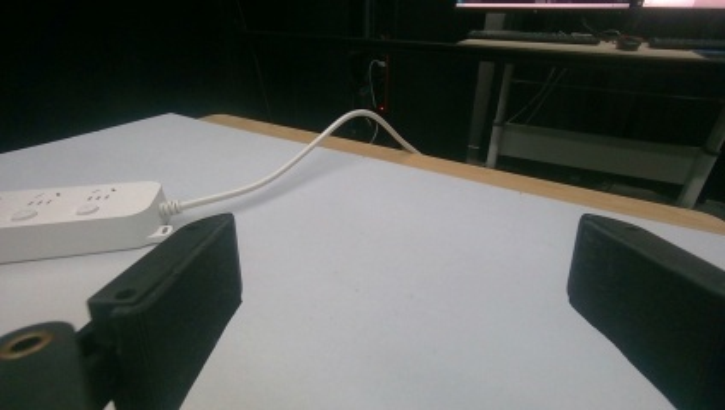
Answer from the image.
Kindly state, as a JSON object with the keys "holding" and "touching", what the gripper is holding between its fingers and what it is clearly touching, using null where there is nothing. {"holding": null, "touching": null}
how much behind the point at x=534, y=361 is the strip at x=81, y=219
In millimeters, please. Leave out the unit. 69
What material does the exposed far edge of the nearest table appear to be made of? Wood or a wood-like material
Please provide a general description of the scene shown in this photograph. A white power strip lies at the left of a table with a pale surface, and its white cable arches towards the far edge. Two dark gripper fingers extend into view from the lower left and lower right. The background is dim, with another desk and the lower edges of lit screens at the upper right.
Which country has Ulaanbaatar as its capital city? Ulaanbaatar is the capital city of Mongolia.
